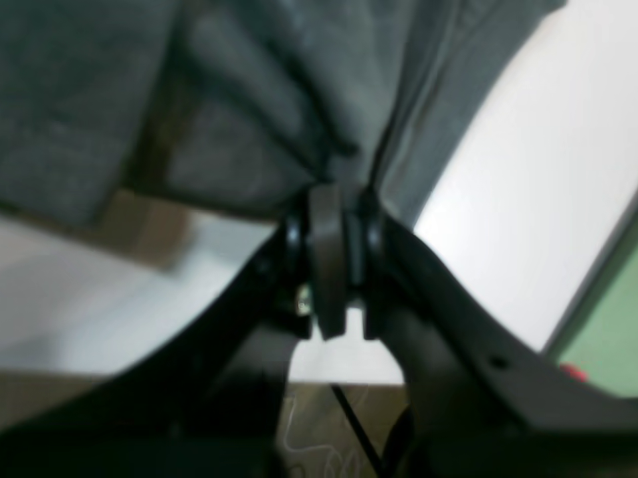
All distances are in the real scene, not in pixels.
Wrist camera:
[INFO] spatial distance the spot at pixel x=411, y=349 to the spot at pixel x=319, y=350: 7.0 cm
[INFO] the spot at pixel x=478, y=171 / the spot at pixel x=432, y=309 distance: 8.7 cm
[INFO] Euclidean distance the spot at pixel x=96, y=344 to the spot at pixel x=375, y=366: 10.1 cm
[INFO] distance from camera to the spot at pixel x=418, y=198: 12.3 cm
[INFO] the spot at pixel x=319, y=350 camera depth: 14.2 cm
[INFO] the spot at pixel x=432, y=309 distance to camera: 6.7 cm
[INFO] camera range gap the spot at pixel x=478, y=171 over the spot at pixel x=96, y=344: 2.4 cm
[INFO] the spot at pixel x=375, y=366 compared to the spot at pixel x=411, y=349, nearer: the spot at pixel x=411, y=349
